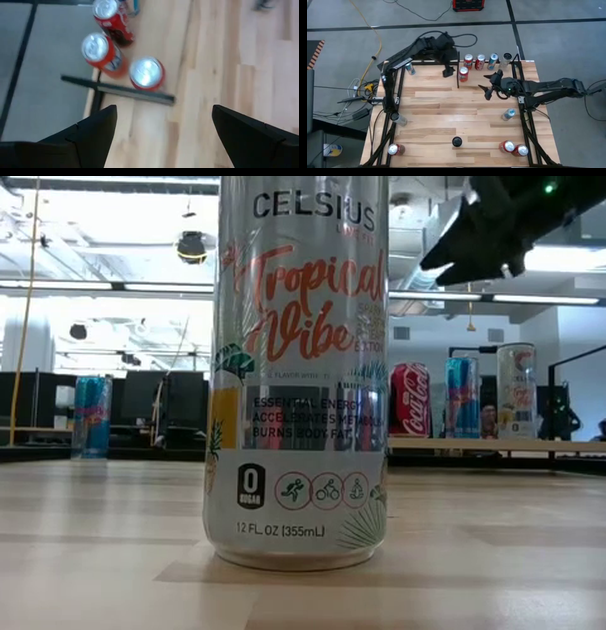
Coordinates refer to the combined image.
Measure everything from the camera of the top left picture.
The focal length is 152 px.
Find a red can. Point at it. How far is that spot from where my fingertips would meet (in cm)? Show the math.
Where the fingertips would meet: pixel (165, 112), depth: about 11.0 cm
Red can: pixel (146, 73), depth: about 26.2 cm
Forward = object depth - fingertip depth = 26.2 - 11.0 = 15.2 cm
Right of the fingertips: about -1.8 cm
Down from the fingertips: about -4.0 cm
Total distance = sqrt(forward^2 + right^2 + down^2) = sqrt(15.2^2 + (-1.8)^2 + (-4.0)^2) = 15.8 cm
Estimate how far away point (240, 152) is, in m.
0.078
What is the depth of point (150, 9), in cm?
42.5
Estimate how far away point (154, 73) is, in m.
0.260
